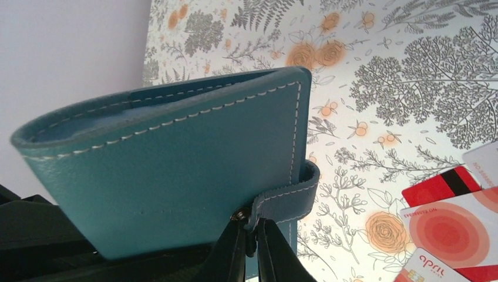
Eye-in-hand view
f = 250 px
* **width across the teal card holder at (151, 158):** 0.08 metres.
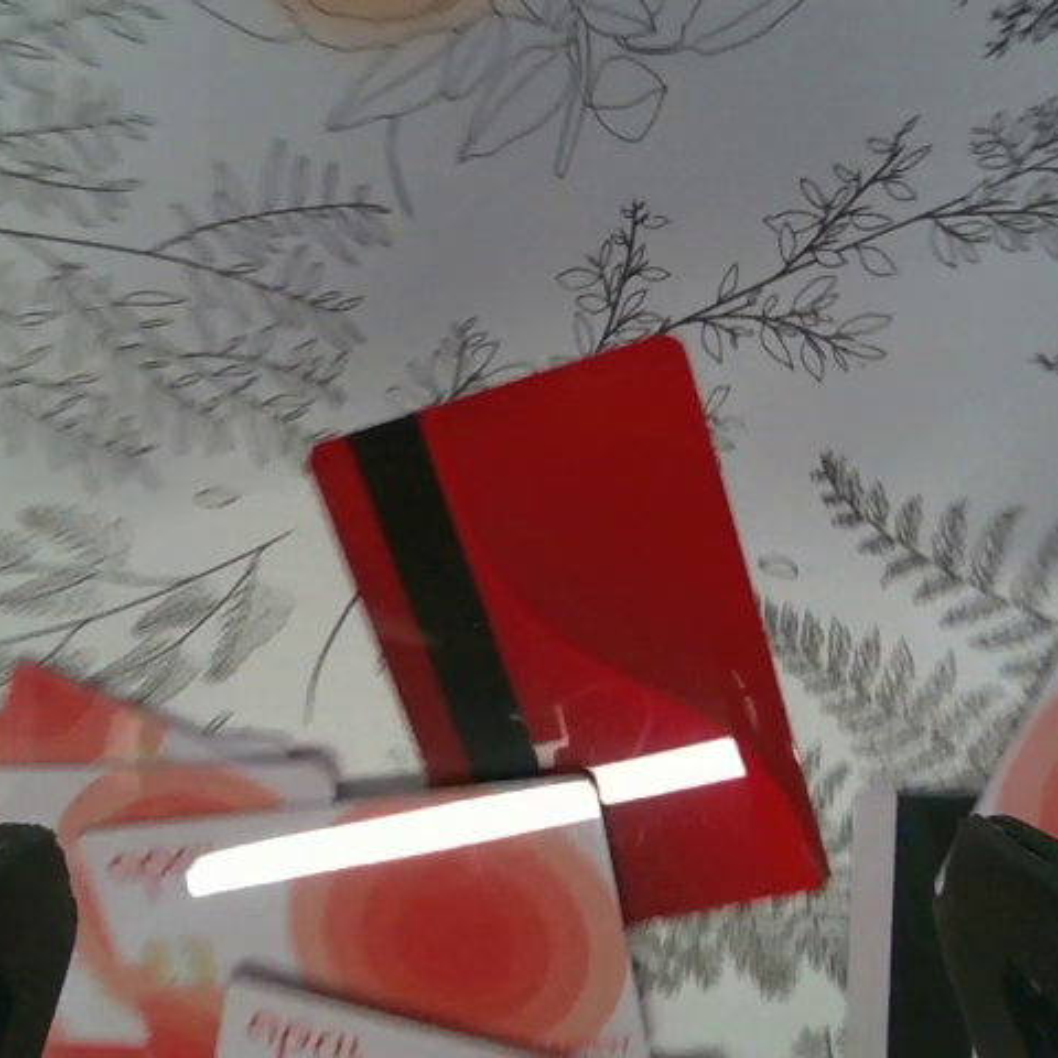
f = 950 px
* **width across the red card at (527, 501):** 0.05 metres.
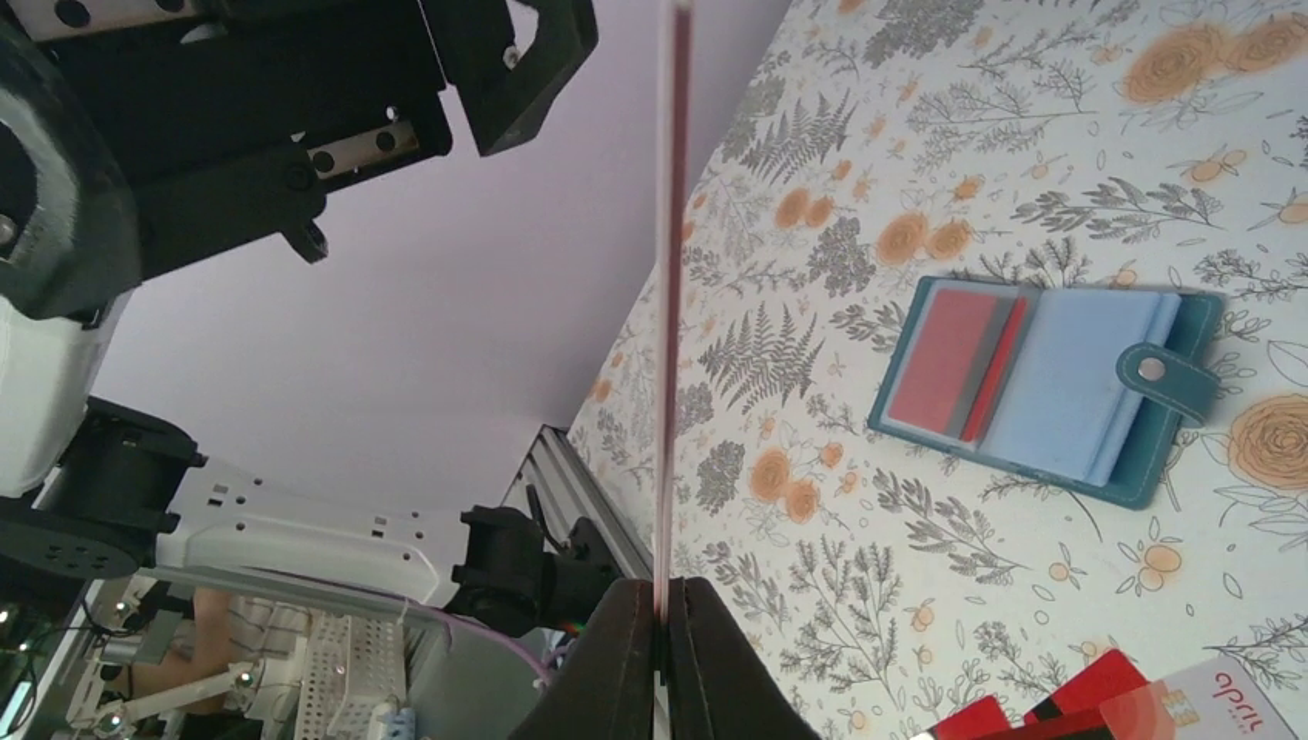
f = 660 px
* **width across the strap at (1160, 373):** 0.02 metres.
